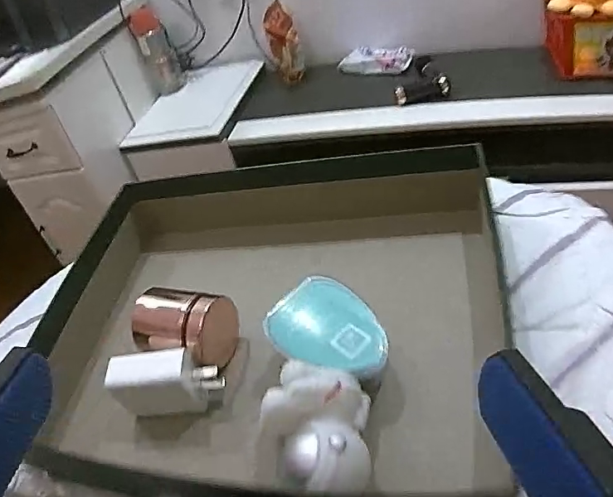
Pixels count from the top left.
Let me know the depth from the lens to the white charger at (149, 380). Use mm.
266 millimetres
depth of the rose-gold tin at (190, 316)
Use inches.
11.4 inches
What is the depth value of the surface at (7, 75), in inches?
40.7 inches
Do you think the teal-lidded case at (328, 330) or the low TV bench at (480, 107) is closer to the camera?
the teal-lidded case
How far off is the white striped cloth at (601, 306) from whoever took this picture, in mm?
271 millimetres
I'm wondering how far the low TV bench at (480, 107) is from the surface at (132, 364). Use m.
0.966 metres
